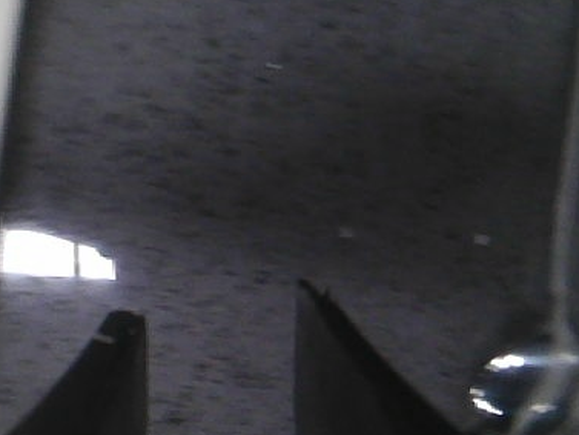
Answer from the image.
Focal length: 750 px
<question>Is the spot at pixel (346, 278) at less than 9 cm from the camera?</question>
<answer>nope</answer>
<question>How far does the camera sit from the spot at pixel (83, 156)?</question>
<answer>about 20.1 cm</answer>
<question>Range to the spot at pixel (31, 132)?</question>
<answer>about 19.8 cm</answer>
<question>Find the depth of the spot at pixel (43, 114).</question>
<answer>about 19.7 cm</answer>
